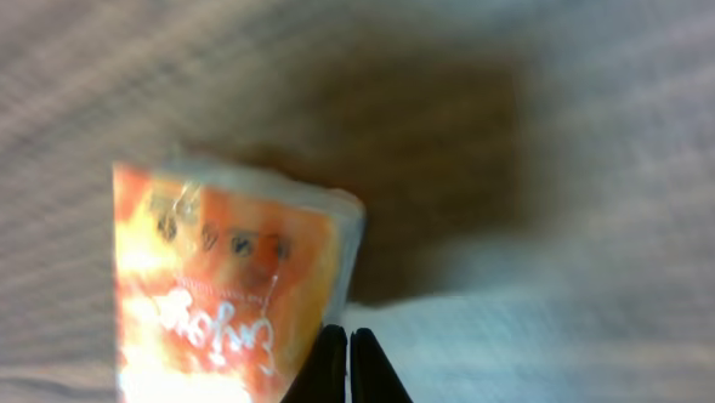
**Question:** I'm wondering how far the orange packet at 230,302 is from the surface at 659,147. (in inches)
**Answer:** About 4 inches

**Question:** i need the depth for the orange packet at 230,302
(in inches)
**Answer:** About 3 inches

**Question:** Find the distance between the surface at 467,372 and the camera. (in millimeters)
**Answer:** About 107 millimeters

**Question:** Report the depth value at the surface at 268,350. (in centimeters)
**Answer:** About 8 centimeters

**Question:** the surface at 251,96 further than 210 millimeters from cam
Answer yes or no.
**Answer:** No

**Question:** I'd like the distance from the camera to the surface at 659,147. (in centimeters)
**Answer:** About 8 centimeters

